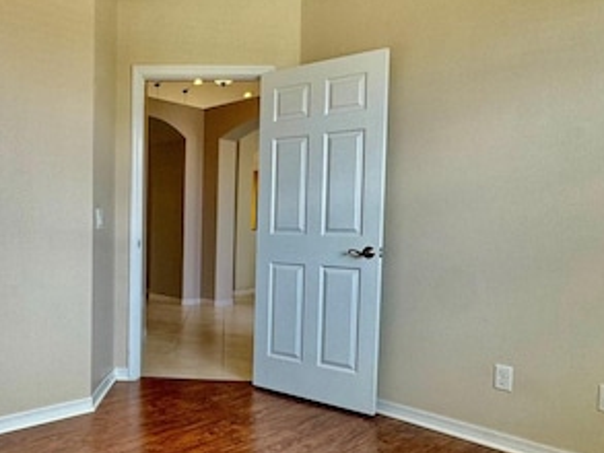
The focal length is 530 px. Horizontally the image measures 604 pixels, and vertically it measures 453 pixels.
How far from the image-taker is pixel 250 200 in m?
8.03

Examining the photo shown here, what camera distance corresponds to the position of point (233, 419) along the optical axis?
2.87 m

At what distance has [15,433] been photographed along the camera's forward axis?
237cm

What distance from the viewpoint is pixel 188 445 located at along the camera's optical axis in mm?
2443

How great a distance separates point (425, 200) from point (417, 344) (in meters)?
0.79

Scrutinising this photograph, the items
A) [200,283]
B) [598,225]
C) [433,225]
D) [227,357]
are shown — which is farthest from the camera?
[200,283]

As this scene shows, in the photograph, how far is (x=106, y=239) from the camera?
10.4 ft

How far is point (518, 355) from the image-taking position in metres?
2.81

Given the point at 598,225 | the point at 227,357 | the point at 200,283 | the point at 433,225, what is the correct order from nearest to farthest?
the point at 598,225 < the point at 433,225 < the point at 227,357 < the point at 200,283

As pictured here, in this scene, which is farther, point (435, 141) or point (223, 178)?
point (223, 178)

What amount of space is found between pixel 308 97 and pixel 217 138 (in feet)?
12.9

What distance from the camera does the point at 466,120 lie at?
9.89 ft

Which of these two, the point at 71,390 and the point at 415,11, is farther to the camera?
the point at 415,11

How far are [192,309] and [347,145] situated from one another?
13.4 feet

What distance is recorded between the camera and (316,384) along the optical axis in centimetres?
325

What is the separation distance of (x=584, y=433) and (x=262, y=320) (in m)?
1.72

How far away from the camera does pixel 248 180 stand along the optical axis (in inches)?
315

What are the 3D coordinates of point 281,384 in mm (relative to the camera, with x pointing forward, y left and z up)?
(3373, 159, -1002)

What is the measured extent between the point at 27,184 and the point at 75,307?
72cm

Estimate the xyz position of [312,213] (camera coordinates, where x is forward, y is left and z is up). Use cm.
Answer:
(331, -2, 7)

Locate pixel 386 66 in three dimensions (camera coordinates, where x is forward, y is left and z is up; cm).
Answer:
(310, -41, 85)

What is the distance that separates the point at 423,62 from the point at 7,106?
2217 mm

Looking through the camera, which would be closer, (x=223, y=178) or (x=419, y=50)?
(x=419, y=50)
